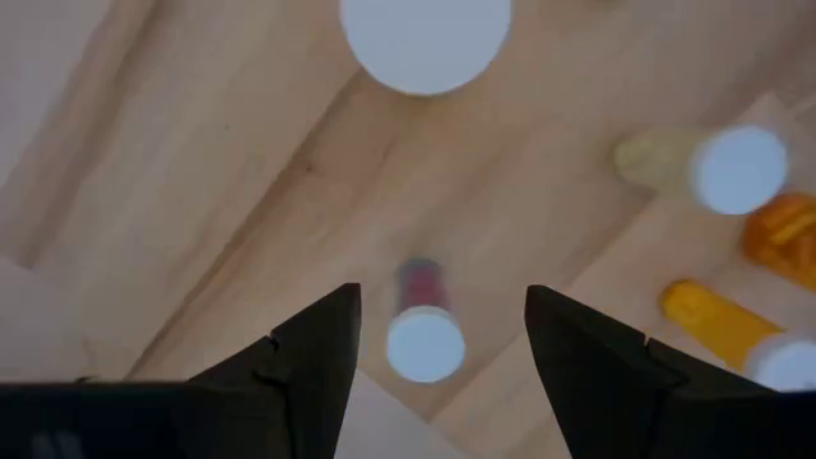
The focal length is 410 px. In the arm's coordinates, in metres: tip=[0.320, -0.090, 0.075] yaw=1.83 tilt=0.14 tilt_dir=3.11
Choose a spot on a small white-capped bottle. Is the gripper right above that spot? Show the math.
Small white-capped bottle: pixel (425, 334)
Where the gripper would land: (427, 238)
Gap right in the picture ≈ -0.005 m
Gap up in the picture ≈ -0.019 m
Picture right, in the arm's axes = (cos(yaw), sin(yaw)) = (cos(1.83), sin(1.83)) = (-0.256, 0.967)
Picture up, in the arm's axes = (-sin(yaw), cos(yaw)) = (-0.967, -0.256)
Move = gap right · picture right + gap up · picture up = -0.005 · (-0.256, 0.967) + (-0.019) · (-0.967, -0.256) = (0.020, 0.000) m
Goal = tip + move = (0.320, -0.090) + (0.020, 0.000) = (0.340, -0.090) m
Length of the move = √(0.020² + 0.000²) = 0.02000 m
Lined up (within 0.02 m)? 0.02000 ≥ 0.02, so no
